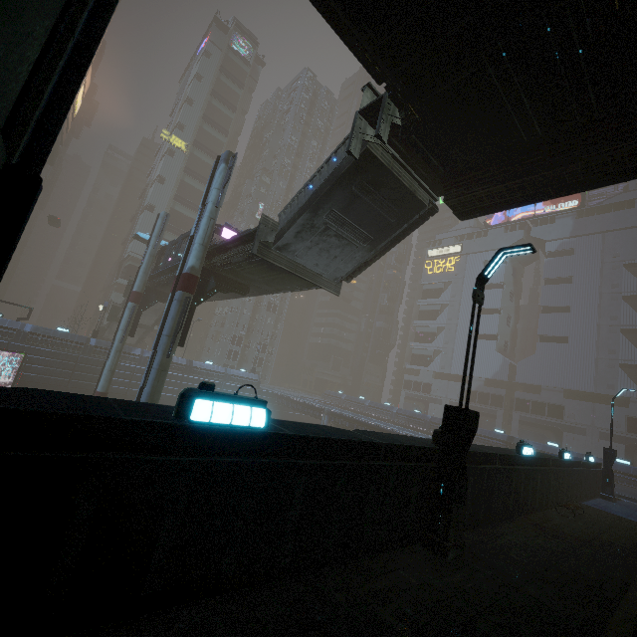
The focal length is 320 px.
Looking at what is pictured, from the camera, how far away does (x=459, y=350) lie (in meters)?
74.0

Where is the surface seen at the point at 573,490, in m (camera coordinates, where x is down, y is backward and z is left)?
(8.45, -15.67, -12.56)

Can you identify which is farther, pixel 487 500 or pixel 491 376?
pixel 491 376

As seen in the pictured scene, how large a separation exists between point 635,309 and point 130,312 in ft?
246

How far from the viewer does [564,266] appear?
63.3 meters

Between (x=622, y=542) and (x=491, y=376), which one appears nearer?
(x=622, y=542)

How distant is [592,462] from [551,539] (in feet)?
46.6

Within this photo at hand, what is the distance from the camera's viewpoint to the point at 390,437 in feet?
24.7

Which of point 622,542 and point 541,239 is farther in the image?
point 541,239

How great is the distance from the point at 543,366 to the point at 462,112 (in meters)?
66.6

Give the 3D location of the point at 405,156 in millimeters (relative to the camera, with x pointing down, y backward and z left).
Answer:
(-6284, -12375, -3384)

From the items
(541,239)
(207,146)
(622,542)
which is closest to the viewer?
(622,542)

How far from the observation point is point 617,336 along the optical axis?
54.3 metres

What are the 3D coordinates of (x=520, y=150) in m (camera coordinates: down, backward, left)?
(-5.17, -9.81, -6.21)

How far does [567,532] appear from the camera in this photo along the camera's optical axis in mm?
10406

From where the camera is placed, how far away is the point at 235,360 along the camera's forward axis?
211ft

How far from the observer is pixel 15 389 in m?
3.60

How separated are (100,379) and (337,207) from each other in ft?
85.9

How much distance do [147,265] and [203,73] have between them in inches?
2328

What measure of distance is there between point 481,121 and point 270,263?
10.3 metres

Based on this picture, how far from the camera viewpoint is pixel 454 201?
11.9 m

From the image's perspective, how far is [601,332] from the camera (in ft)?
184

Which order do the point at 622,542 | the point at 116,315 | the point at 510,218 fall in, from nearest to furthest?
the point at 622,542 < the point at 116,315 < the point at 510,218
